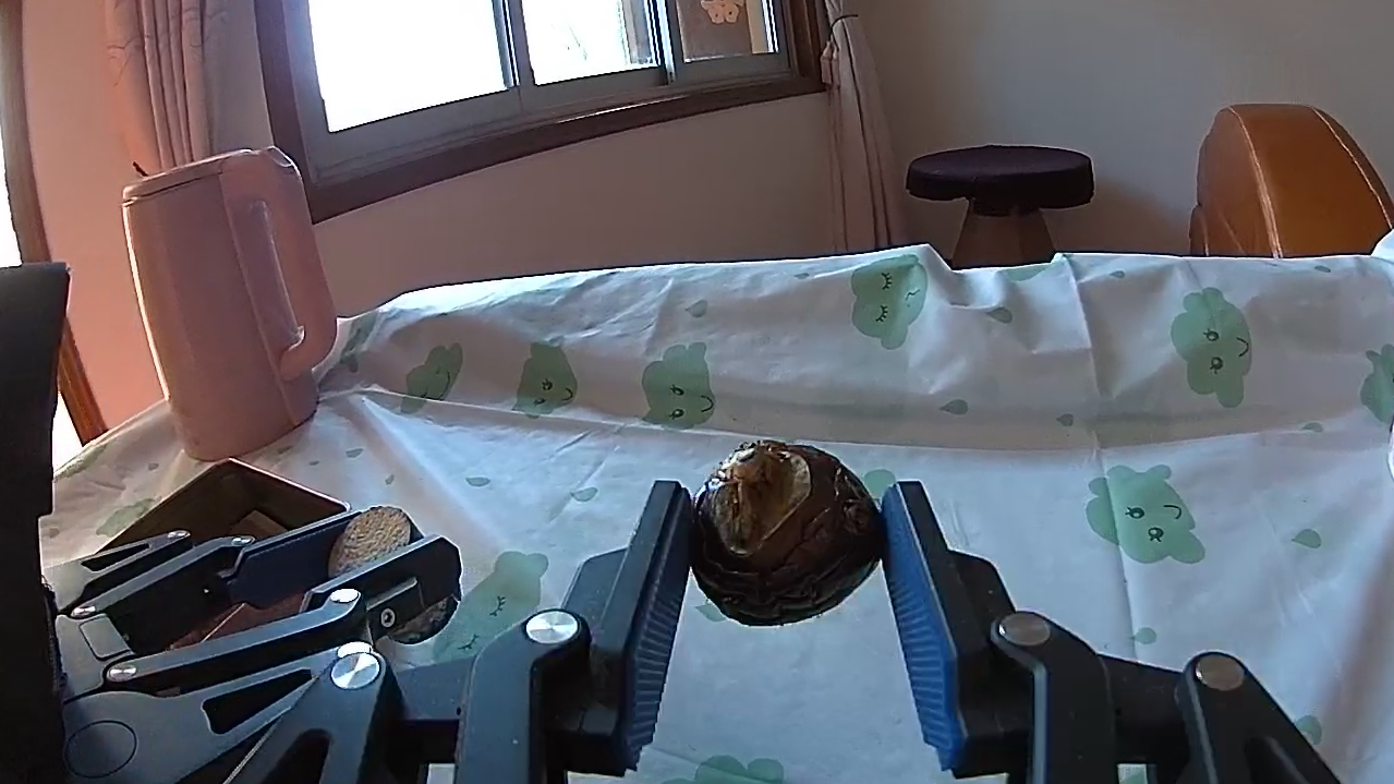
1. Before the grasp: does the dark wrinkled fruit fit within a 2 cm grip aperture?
No
